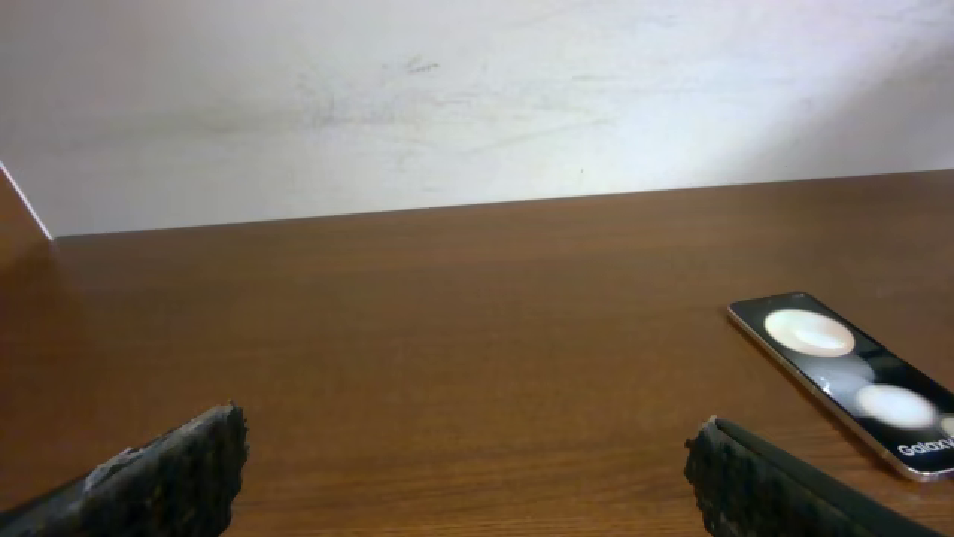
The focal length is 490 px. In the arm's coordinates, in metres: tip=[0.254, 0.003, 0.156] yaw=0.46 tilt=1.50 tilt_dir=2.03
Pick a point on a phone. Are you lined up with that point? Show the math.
Phone: at (872, 388)
Going straight down, the gripper lands: below the image
Error right in the image ≈ 0.236 m
Error up in the image ≈ 0.159 m
Image right, in the arm's axes = (cos(yaw), sin(yaw)) = (cos(0.46), sin(0.46)) = (0.896, 0.444)
Image up, in the arm's axes = (-sin(yaw), cos(yaw)) = (-0.444, 0.896)
Move = error right × image right + error up × image up = 0.236 × (0.896, 0.444) + 0.159 × (-0.444, 0.896) = (0.141, 0.247) m
Target = tip + move = (0.254, 0.003) + (0.141, 0.247) = (0.395, 0.250) m
Length of the move = √(0.141² + 0.247²) = 0.284 m
Lined up (within 0.02 m)? 0.284 ≥ 0.02, so no
